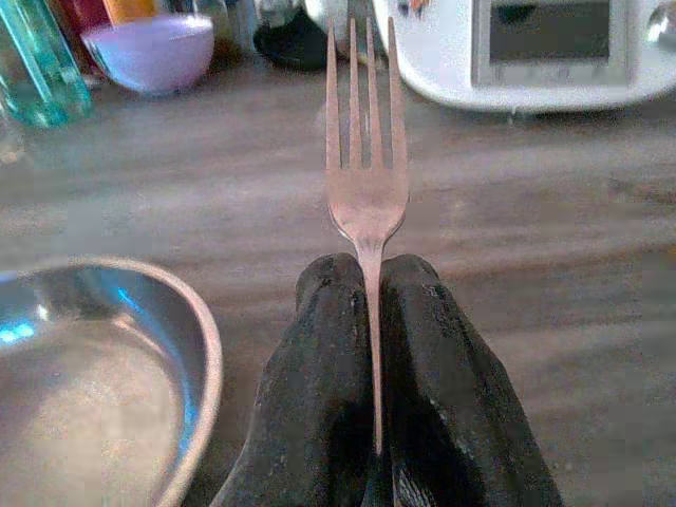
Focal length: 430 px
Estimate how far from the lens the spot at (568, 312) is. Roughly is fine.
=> The spot at (568, 312) sits about 19 centimeters away.
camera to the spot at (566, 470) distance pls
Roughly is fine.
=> It's about 14 centimeters away.
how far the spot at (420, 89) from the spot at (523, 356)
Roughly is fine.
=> Around 24 centimeters, point to point.
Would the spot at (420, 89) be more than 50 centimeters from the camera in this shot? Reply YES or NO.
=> NO
